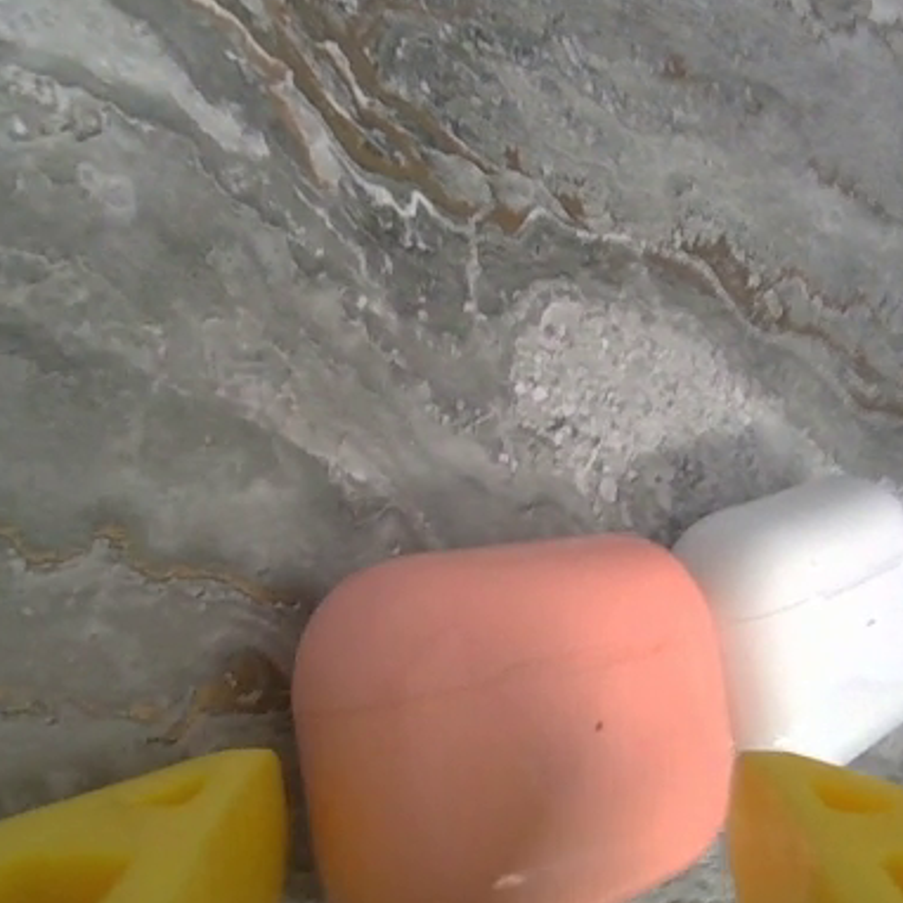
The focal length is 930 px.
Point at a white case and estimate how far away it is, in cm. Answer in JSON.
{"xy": [816, 608], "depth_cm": 14.0}
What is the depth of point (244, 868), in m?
0.079
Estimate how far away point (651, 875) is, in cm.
10.8
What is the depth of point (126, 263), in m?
0.103
